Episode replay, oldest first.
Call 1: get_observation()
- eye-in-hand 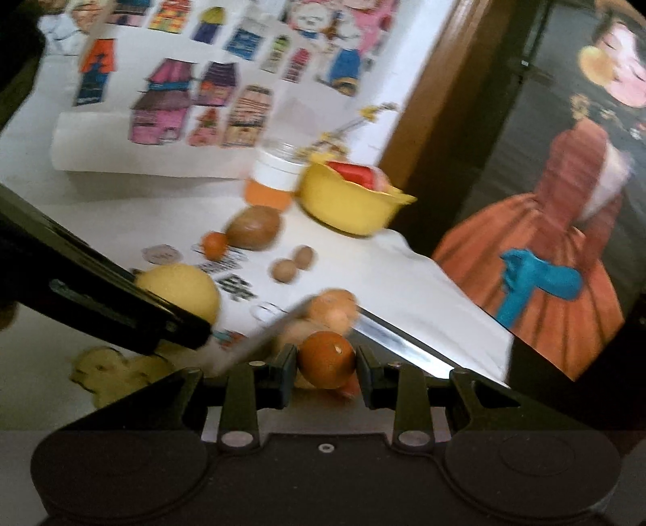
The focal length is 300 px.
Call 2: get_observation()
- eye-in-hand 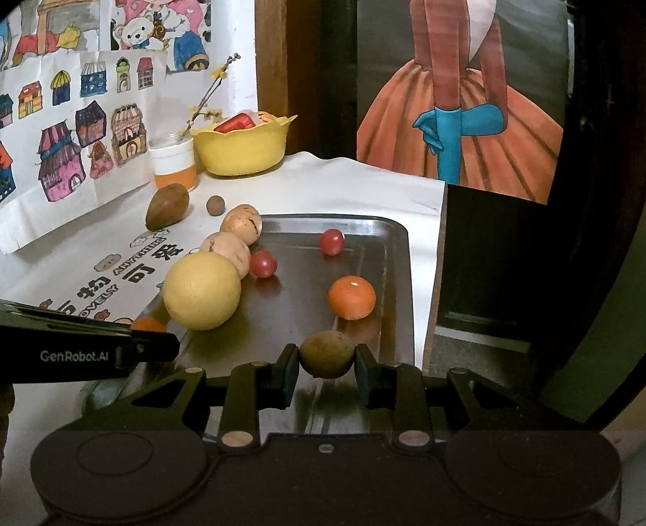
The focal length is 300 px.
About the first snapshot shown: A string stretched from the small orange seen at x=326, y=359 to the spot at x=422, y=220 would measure seven hundred fifty-nine millimetres.
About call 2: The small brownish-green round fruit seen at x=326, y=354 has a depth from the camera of one hundred thirty-three millimetres.
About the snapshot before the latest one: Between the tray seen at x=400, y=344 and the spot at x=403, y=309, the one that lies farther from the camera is the spot at x=403, y=309.
